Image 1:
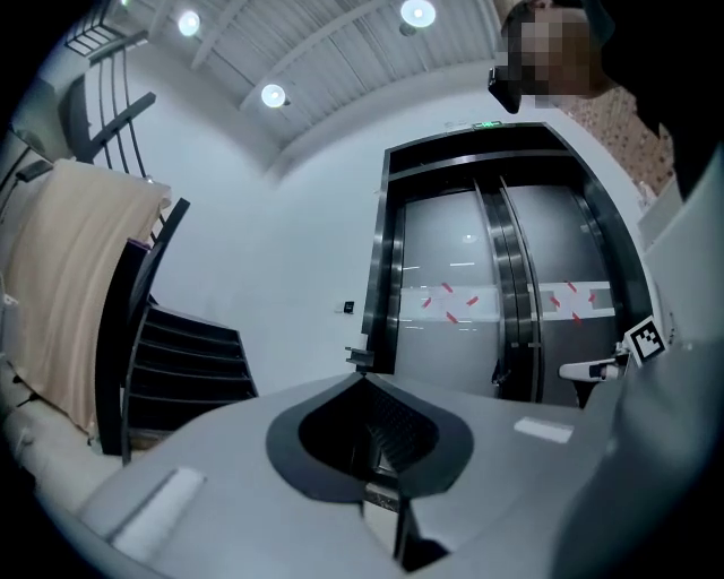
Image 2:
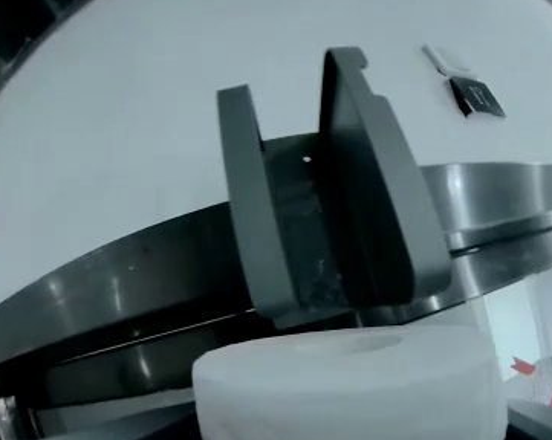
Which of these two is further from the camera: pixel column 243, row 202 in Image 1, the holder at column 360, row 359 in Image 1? Pixel column 243, row 202 in Image 1.
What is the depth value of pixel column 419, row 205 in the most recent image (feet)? Approximately 0.3 ft.
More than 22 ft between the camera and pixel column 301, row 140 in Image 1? No.
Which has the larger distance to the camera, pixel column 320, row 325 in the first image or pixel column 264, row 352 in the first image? Pixel column 264, row 352 in the first image.
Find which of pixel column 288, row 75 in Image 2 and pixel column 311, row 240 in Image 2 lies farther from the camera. Pixel column 288, row 75 in Image 2.
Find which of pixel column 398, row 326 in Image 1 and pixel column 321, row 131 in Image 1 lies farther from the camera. Pixel column 321, row 131 in Image 1.
